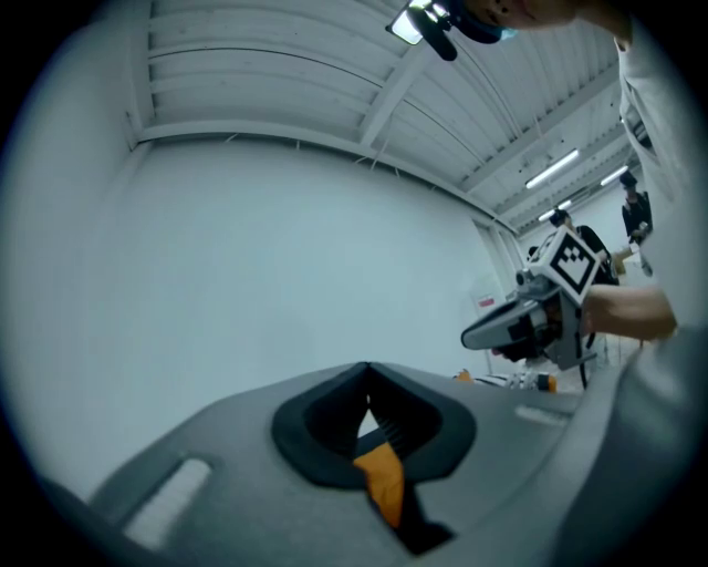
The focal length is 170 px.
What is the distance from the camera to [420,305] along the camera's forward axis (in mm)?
1312

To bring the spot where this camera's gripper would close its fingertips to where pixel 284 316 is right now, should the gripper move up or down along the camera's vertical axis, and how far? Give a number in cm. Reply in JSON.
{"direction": "down", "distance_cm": 12.3}

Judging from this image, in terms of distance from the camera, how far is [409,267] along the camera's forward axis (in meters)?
1.411

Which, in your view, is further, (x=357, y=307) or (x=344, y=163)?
(x=344, y=163)

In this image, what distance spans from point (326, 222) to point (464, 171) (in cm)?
281.1

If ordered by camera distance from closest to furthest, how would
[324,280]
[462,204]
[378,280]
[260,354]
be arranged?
1. [260,354]
2. [324,280]
3. [378,280]
4. [462,204]

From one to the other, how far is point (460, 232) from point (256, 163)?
2667 mm

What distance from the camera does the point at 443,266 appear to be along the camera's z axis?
1.670 meters

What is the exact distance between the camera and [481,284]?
163.3cm

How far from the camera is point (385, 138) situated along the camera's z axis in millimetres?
1620

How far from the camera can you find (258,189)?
100.3 centimetres

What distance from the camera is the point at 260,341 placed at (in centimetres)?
72.5

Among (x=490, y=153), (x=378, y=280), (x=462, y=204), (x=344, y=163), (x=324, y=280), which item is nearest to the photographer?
(x=324, y=280)

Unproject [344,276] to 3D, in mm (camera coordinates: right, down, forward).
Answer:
(-94, -41, 1078)

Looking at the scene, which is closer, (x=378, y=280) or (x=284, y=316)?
(x=284, y=316)

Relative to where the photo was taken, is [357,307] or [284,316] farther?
[357,307]

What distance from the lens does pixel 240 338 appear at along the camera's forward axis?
685 millimetres

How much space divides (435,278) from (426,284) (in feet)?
0.561

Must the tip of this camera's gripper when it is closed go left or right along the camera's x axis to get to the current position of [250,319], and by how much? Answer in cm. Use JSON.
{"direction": "left", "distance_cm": 54.9}

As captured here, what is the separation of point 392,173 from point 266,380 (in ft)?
8.130

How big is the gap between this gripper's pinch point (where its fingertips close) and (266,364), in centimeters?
82.0

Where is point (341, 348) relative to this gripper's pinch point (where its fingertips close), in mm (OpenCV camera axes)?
(-108, 316, 788)

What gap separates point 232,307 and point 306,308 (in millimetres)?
387

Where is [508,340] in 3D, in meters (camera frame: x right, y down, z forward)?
(0.154, 0.060, 0.134)

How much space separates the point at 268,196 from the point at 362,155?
127.1cm

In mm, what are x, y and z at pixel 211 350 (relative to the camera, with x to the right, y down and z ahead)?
(-685, 317, 597)

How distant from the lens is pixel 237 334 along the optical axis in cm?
68.2
